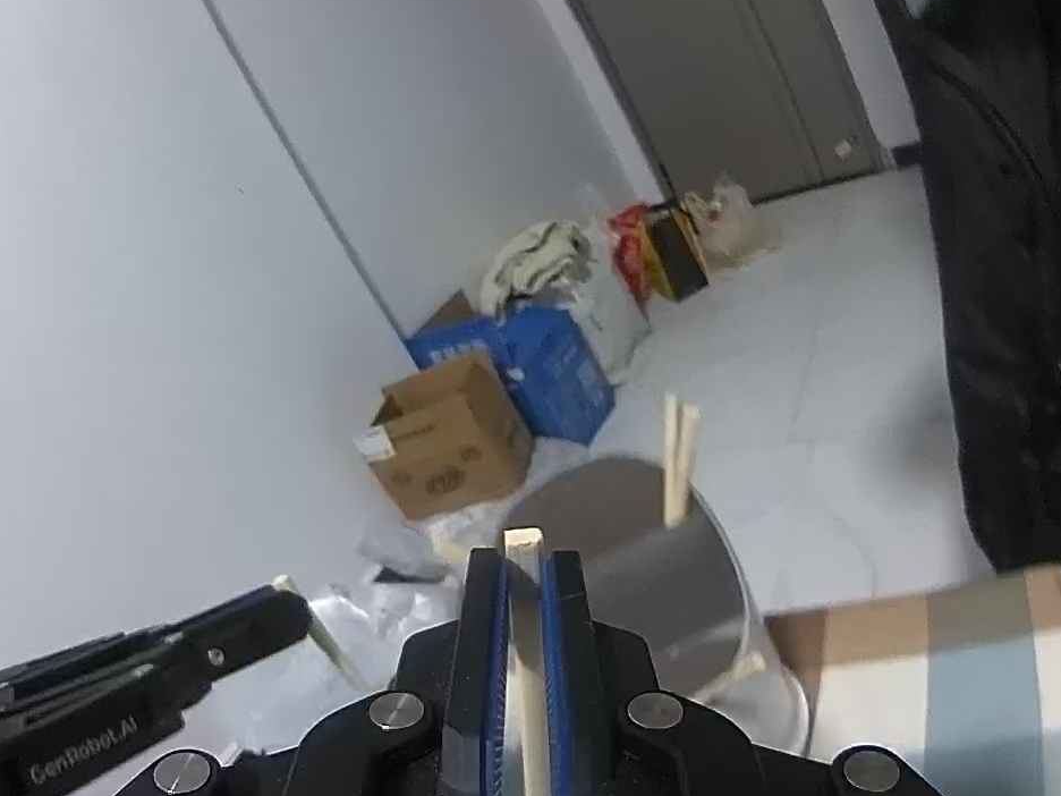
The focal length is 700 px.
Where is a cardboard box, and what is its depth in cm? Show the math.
Pixel: (447, 443)
Endpoints: (374, 472), (516, 410)
Apparent size = √((516 - 374)² + (472 - 410)²) = 155 px
True size ≈ 30.1 cm
Distance = focal length · true size / apparent size = 700 · 30.1 / 155 = 135.9 cm
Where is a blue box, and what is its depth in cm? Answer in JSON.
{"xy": [548, 366], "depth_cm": 150.1}
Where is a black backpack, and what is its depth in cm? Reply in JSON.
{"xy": [1038, 167], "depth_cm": 26.7}
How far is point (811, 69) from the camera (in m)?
2.099
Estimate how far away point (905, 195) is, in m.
1.912
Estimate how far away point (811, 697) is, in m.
0.351
